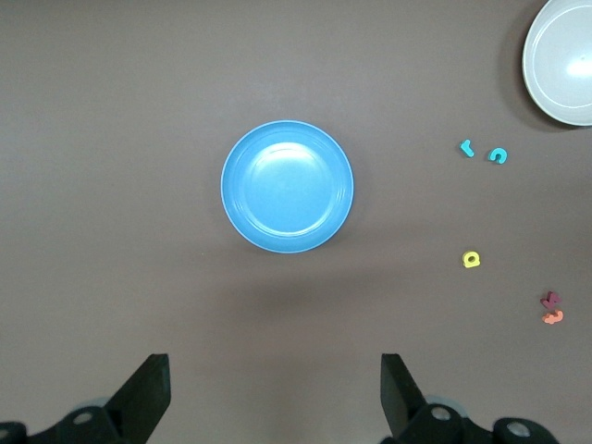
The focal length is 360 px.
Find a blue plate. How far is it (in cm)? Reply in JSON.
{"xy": [288, 186], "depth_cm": 55.3}
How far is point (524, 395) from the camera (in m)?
0.62
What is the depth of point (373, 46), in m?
0.52
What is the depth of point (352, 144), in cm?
54.7
